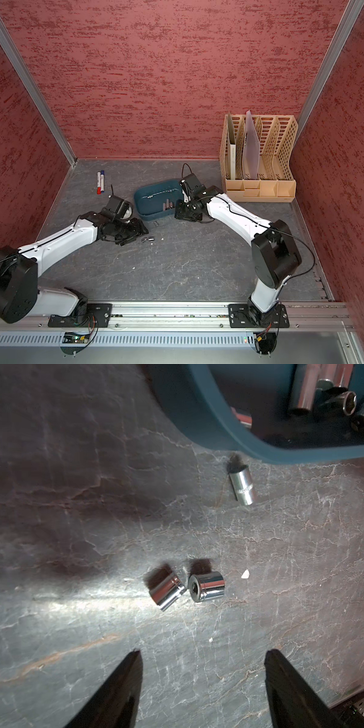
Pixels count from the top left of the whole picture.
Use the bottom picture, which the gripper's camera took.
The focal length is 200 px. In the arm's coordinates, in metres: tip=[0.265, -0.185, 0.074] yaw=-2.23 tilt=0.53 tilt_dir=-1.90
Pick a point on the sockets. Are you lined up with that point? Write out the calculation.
Sockets: pixel (206, 586)
Going straight down, the gripper lands at: (168, 605)
Error right in the picture: about 0.027 m
Error up in the picture: about 0.007 m
Picture right, in the arm's axes = (cos(yaw), sin(yaw)) = (cos(-2.23), sin(-2.23)) = (-0.612, -0.790)
Picture up, in the arm's axes = (-sin(yaw), cos(yaw)) = (0.790, -0.612)
Move = error right * picture right + error up * picture up = 0.027 * (-0.612, -0.790) + 0.007 * (0.790, -0.612) = (-0.011, -0.026) m
Target = tip + move = (0.265, -0.185) + (-0.011, -0.026) = (0.254, -0.211) m
Distance to move = sqrt((-0.011)^2 + (-0.026)^2) = 0.028 m
Lined up (within 0.02 m)? 0.028 >= 0.02, so no
